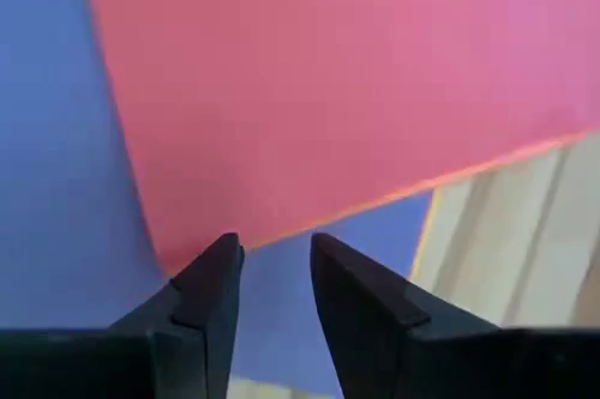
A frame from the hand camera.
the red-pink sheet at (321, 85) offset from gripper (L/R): Right: 0.6 inches.
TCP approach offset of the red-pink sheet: 1.1 inches.
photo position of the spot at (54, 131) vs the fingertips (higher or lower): Higher.
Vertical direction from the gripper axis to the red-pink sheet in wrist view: Up.
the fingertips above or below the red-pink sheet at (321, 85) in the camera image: Below.
